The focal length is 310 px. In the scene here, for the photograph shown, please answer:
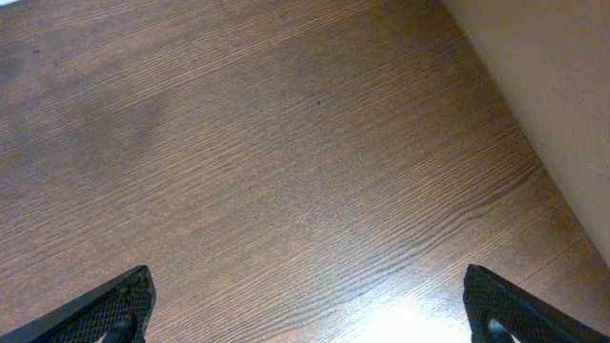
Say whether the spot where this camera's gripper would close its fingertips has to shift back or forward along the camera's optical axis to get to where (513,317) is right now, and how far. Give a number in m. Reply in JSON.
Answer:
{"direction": "back", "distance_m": 0.026}

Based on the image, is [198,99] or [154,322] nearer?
[154,322]

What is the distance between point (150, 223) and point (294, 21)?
0.875 feet

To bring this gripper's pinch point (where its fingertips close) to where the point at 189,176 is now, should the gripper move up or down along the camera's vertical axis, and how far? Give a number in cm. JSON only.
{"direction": "up", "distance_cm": 2.9}

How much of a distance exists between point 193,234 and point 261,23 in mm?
241

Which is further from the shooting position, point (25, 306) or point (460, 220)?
point (460, 220)

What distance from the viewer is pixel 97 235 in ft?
0.925

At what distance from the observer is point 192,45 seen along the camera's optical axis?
13.03 inches

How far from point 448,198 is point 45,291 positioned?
0.396 meters

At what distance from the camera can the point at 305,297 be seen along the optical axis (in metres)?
0.295

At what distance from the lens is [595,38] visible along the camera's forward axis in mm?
267

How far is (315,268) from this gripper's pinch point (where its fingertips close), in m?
0.216

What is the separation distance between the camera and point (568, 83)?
0.300m

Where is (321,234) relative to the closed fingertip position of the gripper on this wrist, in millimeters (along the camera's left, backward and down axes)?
(-20, -214, 30)

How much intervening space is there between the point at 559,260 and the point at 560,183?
0.286ft

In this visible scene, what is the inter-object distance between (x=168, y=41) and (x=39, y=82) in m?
0.129

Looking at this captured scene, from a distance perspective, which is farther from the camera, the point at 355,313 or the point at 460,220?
the point at 460,220

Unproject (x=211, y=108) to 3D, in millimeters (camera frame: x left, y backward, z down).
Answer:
(94, -320, -64)

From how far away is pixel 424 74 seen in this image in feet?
1.190

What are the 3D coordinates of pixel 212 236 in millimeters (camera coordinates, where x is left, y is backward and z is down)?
(86, -295, 63)

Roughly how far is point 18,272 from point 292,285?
240 millimetres

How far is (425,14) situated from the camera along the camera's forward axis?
1.249ft

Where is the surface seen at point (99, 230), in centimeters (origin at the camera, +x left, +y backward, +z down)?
(18.7, -28.3, 5.5)

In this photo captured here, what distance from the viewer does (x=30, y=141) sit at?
0.290m

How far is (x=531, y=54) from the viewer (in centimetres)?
32.2
